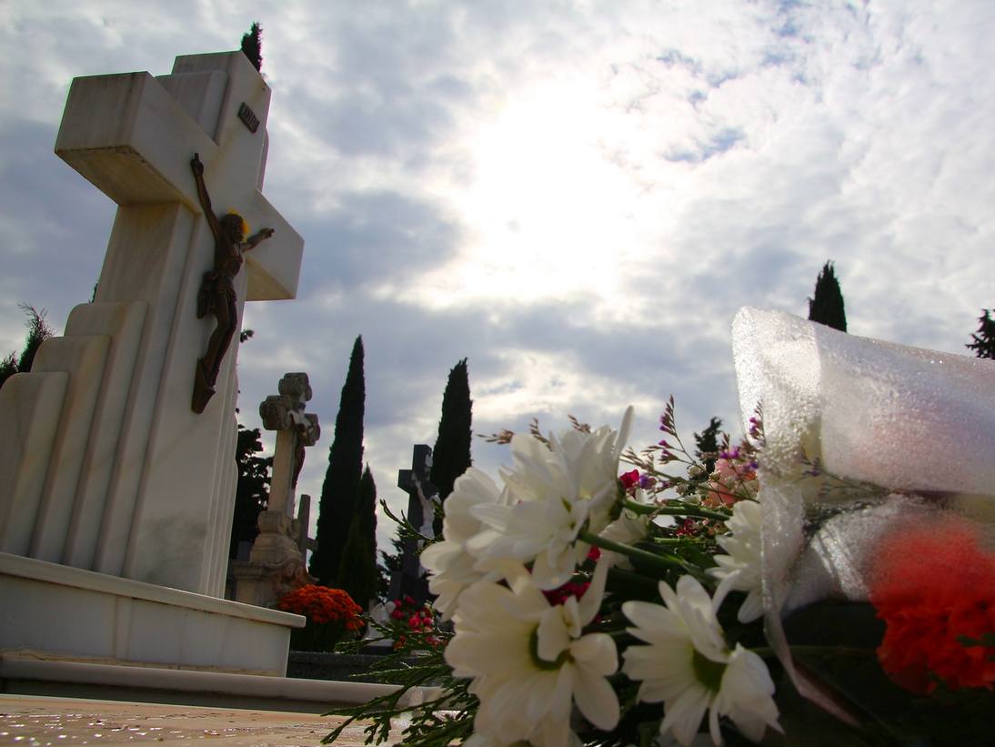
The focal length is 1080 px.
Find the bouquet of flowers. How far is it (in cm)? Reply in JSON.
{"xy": [322, 617], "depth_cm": 379.0}
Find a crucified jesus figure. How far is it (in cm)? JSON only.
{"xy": [218, 287], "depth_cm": 281.6}
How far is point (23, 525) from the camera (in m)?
2.419
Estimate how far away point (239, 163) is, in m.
2.960
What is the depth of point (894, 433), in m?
1.078
